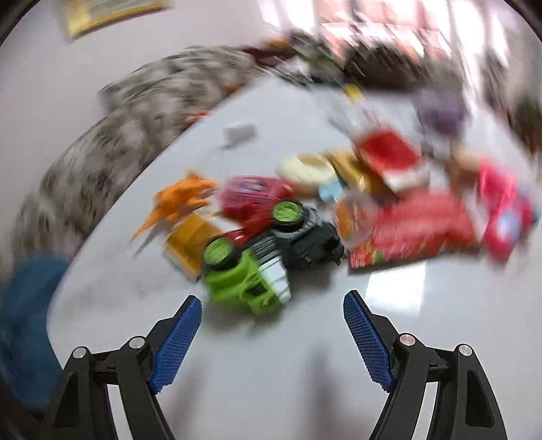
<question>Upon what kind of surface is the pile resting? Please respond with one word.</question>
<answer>Table</answer>
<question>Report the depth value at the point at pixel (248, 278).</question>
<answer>0.135 meters.</answer>
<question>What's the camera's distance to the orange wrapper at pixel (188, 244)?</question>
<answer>0.199 meters.</answer>
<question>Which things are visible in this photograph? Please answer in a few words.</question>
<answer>Gripper fingers, assorted colorful small items, white table</answer>
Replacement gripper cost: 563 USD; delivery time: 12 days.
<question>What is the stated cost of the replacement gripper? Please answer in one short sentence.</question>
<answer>The replacement gripper costs 563 USD.</answer>
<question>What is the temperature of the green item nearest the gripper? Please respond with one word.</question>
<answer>Unknown</answer>
